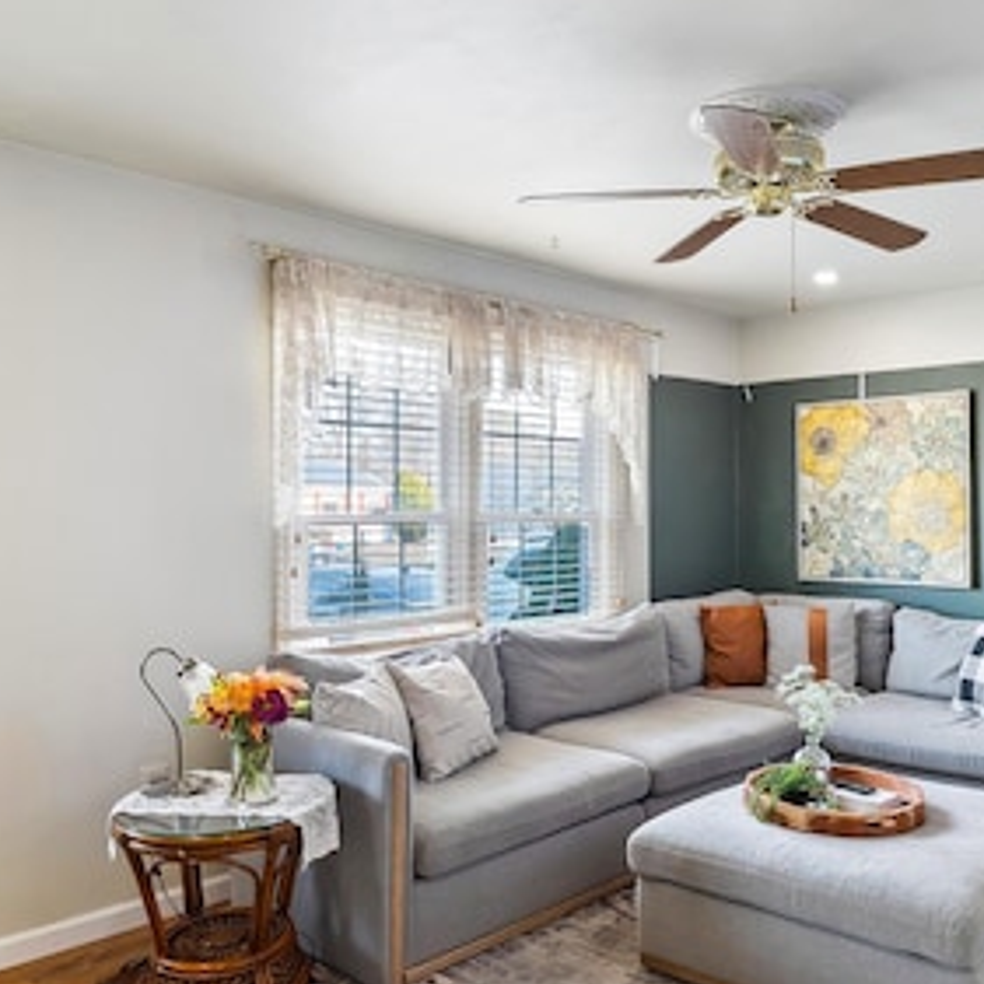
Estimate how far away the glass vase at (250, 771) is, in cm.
266.0
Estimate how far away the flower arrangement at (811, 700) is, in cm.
295.7
